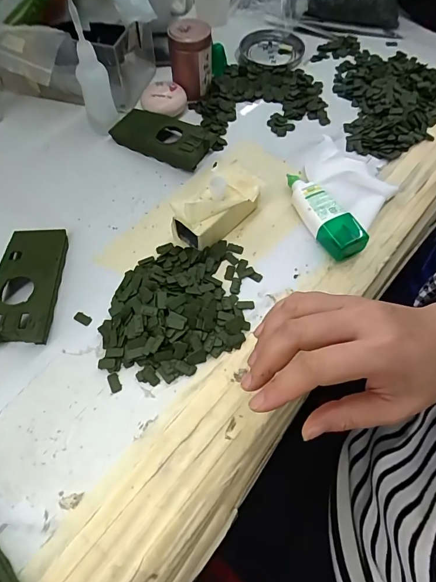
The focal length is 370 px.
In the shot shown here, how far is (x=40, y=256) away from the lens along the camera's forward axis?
300 mm

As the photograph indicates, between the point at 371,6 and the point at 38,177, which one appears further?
the point at 371,6

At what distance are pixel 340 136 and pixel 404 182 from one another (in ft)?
0.289

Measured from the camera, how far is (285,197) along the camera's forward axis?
353 millimetres

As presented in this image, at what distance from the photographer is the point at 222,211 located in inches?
11.74

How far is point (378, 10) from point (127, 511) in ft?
2.014

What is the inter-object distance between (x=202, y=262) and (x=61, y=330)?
0.123 m

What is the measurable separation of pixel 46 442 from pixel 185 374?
103 mm

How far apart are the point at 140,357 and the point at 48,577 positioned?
5.30 inches

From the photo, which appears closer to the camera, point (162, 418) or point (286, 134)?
point (162, 418)

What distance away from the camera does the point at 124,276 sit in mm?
310

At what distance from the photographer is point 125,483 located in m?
0.229

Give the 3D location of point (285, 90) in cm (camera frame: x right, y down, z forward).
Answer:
(7.6, -22.7, 41.9)

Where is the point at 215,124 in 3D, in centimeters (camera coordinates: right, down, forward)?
(-0.3, -17.8, 39.6)

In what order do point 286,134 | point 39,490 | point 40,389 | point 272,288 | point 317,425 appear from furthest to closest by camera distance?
point 286,134 → point 272,288 → point 40,389 → point 39,490 → point 317,425

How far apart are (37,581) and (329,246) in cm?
29.9

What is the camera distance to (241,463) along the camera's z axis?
0.787ft

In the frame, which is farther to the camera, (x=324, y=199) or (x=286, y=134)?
(x=286, y=134)

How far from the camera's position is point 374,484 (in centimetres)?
30.0

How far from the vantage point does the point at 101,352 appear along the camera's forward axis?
0.278 m

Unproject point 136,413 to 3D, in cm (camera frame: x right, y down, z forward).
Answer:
(-5.7, 8.6, 25.6)

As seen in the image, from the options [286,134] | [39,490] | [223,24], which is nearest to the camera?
[39,490]

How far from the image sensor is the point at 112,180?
363 mm
